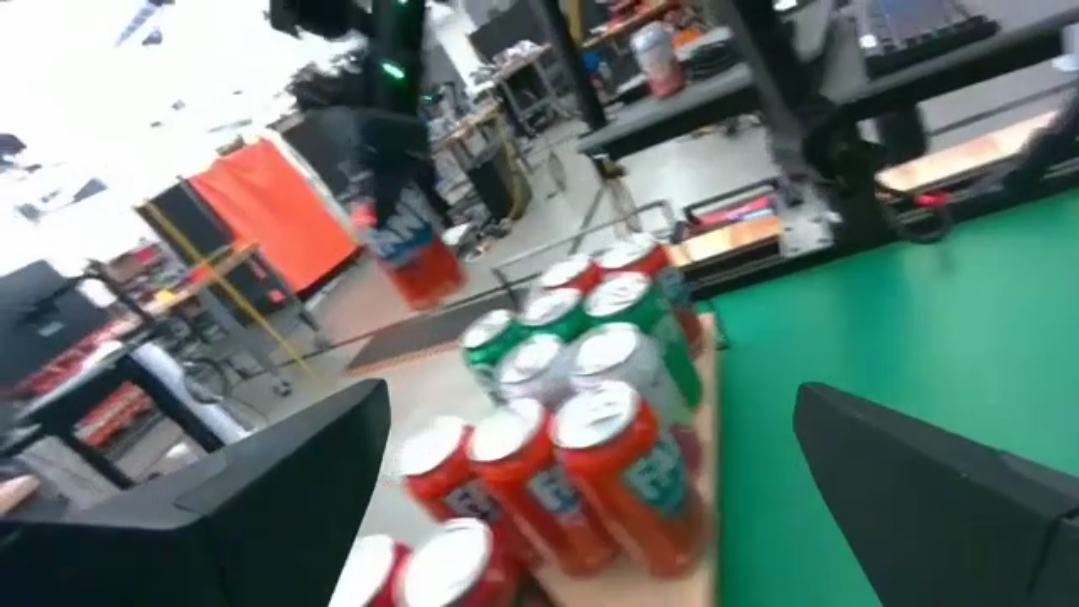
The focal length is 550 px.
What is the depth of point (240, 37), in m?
4.90
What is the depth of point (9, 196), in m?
4.22
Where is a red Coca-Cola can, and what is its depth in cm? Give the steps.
Pixel: (638, 253)
Edges: (616, 244), (698, 318)
Size in the image = √((698 − 616)² + (318 − 244)²) = 110 px
Real size ≈ 10.2 cm
Distance from the camera = focal length × real size ÷ size in the image = 550 × 10.2 ÷ 110 = 51.0 cm
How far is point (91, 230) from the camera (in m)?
4.54
